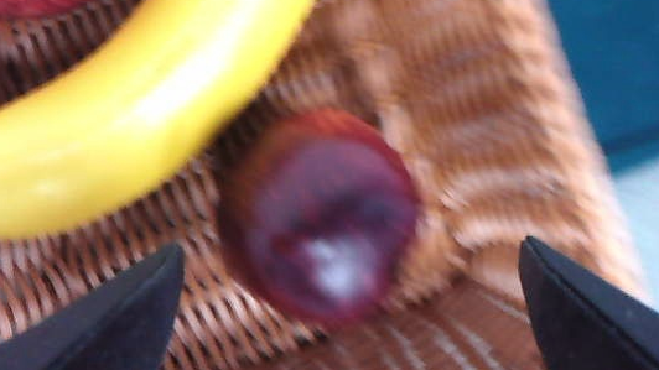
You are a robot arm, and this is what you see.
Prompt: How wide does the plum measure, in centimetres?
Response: About 5.4 centimetres.

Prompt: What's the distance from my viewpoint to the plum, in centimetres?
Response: I'd say 14.6 centimetres.

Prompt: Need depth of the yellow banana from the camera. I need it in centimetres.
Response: 15.8 centimetres from the camera.

